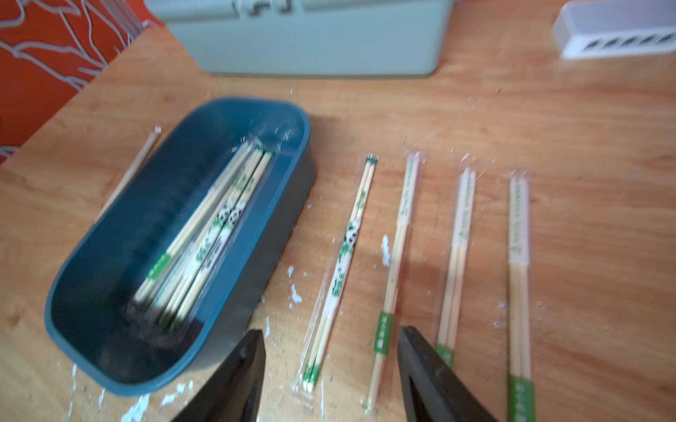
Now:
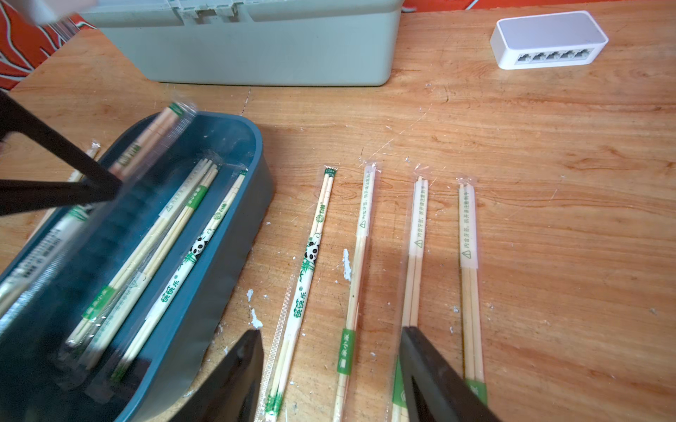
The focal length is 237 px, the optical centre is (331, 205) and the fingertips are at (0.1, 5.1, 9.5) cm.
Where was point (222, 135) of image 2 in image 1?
[270, 120]
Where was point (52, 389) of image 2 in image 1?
[121, 336]
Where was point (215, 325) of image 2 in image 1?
[258, 296]
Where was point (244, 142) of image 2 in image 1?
[291, 127]
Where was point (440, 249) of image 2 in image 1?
[487, 242]
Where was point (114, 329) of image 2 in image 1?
[171, 290]
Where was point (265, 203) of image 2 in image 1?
[307, 188]
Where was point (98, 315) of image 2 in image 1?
[158, 278]
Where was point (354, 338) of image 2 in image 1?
[392, 322]
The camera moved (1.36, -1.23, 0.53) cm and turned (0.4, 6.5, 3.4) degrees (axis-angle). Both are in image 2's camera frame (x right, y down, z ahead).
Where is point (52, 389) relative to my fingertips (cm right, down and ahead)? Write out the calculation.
Same point in image 1: (121, 336)
Lens distortion: small
With the camera's turn undone = (121, 336) rotated by (-0.4, -6.5, -3.4) degrees = (76, 368)
Shift in x = 76 − 52 = 24 px
Pixels from centre = 76 − 331 = -255 px
Depth = (focal length × move right − pixels from centre × move ahead) ÷ shift = (237 × 1.36 − (-255) × 0.53) ÷ 24 = (322.32 − (-135.15)) ÷ 24 = 457.47 ÷ 24 = 19.1 cm
Right of the camera ≈ -22.5 cm
Down from the camera ≈ 14.0 cm
From the fingertips = (right, down, depth) − fingertips = (-22.5, 14.0, 19.1) − (0.1, 5.1, 9.5) = (-22.6, 8.9, 9.6) cm
Between the fingers? no
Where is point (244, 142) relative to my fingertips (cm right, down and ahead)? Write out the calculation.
Same point in image 1: (291, 127)
Lens distortion: small
With the camera's turn undone = (291, 127) rotated by (-0.4, -6.5, -3.4) degrees = (258, 130)
Shift in x = 258 − 244 = 14 px
Pixels from centre = 258 − 331 = -73 px
Depth = (focal length × move right − pixels from centre × move ahead) ÷ shift = (237 × 1.36 − (-73) × 0.53) ÷ 14 = (322.32 − (-38.69)) ÷ 14 = 361.01 ÷ 14 = 25.8 cm
Right of the camera ≈ -9.4 cm
Down from the camera ≈ -6.4 cm
From the fingertips = (right, down, depth) − fingertips = (-9.4, -6.4, 25.8) − (0.1, 5.1, 9.5) = (-9.5, -11.5, 16.3) cm
Between the fingers? no
